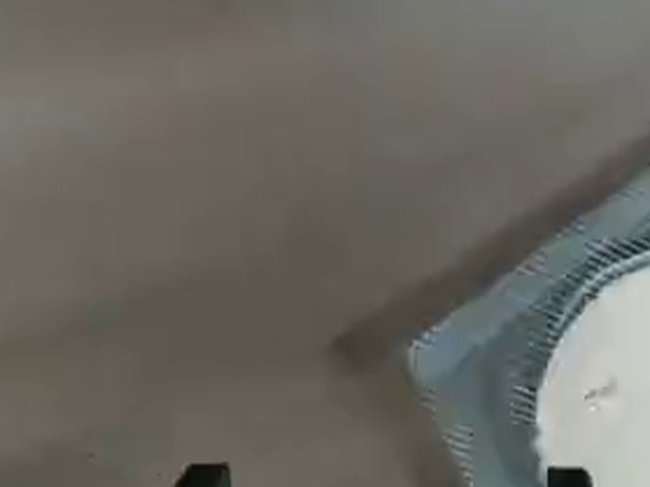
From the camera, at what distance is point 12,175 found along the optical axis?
20.8cm

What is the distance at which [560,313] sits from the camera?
0.256 metres

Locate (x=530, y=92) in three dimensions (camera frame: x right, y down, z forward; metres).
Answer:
(0.058, -0.043, 0.251)

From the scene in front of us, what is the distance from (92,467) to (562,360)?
0.128m

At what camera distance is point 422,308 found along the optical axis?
25.2cm

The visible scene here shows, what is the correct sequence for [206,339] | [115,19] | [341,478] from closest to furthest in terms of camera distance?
[115,19] → [206,339] → [341,478]

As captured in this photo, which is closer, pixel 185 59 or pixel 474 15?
pixel 185 59

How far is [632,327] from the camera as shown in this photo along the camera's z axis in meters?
0.263

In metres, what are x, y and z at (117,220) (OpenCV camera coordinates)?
(-0.048, -0.006, 0.218)

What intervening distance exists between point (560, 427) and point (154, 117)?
0.468 feet

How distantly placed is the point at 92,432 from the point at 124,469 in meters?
0.013

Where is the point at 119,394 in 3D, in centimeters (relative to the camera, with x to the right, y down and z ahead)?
(-4.9, 3.6, 22.7)

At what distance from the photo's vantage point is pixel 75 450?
22.6 centimetres

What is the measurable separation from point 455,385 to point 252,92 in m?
0.103

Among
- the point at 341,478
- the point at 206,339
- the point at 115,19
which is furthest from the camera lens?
the point at 341,478

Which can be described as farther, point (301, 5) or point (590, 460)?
point (590, 460)

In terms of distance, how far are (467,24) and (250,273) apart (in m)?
0.088

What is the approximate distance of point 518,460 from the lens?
0.276m

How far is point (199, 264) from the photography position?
22.7 centimetres

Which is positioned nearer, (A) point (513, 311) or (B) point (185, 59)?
(B) point (185, 59)

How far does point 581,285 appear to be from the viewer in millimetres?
259

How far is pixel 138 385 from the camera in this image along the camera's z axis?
8.99 inches

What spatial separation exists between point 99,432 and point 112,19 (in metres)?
0.098
